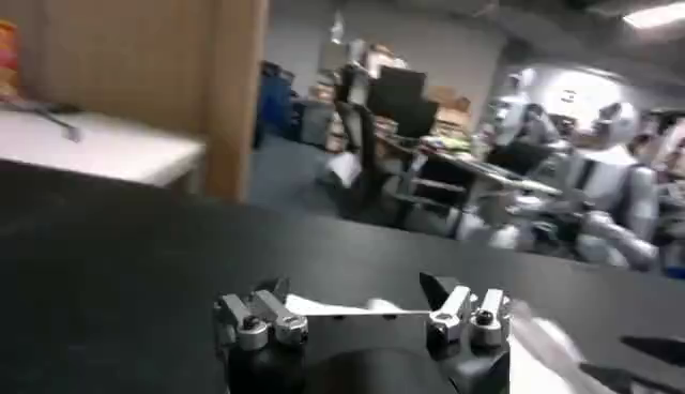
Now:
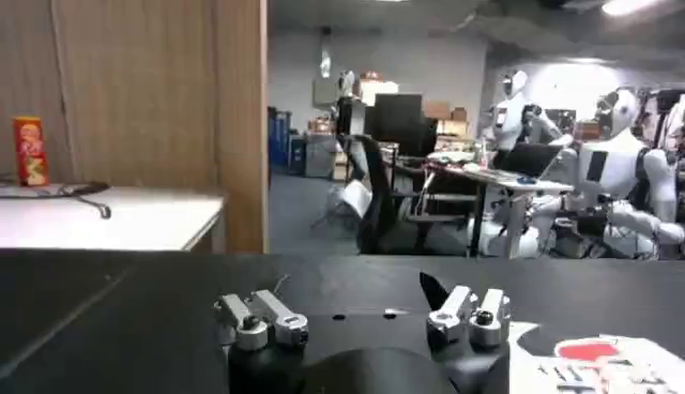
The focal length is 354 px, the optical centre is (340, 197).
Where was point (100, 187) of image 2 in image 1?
[71, 109]
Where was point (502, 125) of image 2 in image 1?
[502, 120]
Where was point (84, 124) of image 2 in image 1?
[65, 41]
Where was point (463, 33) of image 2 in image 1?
[481, 22]
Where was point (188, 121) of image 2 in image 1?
[180, 58]
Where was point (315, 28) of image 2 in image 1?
out of view
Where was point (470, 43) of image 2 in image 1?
[486, 33]
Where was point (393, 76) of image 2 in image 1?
[403, 53]
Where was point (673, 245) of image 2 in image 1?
[642, 263]
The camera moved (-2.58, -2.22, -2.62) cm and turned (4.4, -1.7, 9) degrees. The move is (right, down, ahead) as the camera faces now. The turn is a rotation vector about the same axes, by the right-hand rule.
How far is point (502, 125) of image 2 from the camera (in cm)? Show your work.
Same point in image 1: (502, 120)
Lens distortion: small
Without the rotation = (502, 120) rotated by (-4.4, 1.7, -9) degrees = (500, 122)
Disparity in y = 122 - 125 = -3 px, too small to triangulate
Estimated depth: about 283.1 cm
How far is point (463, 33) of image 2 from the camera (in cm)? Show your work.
Same point in image 1: (481, 22)
Lens distortion: small
Without the rotation = (481, 22) rotated by (-4.4, 1.7, -9) degrees = (461, 33)
Disparity in x = 461 - 463 = -2 px, too small to triangulate
Estimated depth: about 658.7 cm
